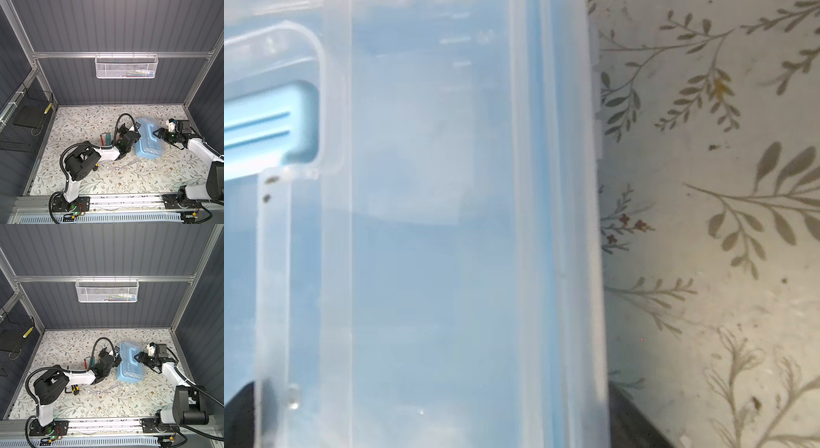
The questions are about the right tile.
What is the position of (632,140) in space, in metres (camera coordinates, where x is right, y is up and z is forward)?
(0.047, 0.036, 0.189)

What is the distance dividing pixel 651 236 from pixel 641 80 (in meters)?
0.065

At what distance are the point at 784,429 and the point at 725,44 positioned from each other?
0.442ft

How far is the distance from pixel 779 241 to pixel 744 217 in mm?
13

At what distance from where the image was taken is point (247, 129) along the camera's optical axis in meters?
0.075

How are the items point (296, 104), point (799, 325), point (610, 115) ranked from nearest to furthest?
point (296, 104), point (799, 325), point (610, 115)

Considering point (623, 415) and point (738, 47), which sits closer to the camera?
point (623, 415)

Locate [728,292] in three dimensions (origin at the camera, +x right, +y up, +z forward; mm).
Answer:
(76, -23, 177)

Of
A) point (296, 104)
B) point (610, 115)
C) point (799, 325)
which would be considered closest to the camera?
point (296, 104)

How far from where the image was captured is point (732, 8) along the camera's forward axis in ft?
0.564

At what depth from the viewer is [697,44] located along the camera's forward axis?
178 millimetres

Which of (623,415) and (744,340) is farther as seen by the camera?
(744,340)

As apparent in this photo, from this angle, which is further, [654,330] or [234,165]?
[654,330]

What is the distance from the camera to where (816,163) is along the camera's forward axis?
16.5cm

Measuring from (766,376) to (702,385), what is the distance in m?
0.021

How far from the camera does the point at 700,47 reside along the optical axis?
0.581 ft

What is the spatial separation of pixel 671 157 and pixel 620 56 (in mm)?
49

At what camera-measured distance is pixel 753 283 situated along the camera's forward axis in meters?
0.174

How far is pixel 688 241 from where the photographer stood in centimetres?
18.2

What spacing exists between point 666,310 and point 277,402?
0.514ft

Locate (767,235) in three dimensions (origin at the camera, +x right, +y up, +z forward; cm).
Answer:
(8.7, -0.2, 17.1)

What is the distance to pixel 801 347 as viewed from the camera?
16.9 cm

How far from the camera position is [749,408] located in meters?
0.176
